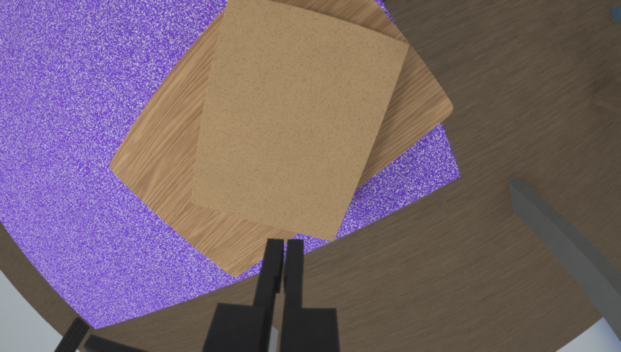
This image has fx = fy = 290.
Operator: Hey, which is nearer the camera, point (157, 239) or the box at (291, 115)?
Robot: the box at (291, 115)
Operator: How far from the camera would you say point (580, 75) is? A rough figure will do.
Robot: 106 cm
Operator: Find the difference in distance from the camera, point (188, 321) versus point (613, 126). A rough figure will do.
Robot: 75 cm
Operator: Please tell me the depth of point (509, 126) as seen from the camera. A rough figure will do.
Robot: 122 cm
